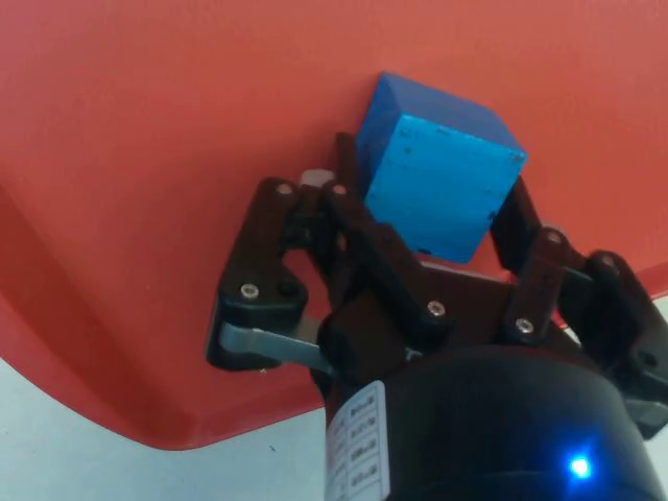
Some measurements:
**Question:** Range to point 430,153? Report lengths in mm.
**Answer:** 208 mm

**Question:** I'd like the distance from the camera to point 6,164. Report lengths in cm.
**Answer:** 25.9 cm

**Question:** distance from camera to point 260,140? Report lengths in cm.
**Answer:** 26.2 cm

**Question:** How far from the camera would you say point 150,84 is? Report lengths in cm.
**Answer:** 24.5 cm

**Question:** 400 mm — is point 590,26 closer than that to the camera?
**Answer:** yep

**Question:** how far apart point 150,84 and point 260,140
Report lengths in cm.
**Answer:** 4.7 cm

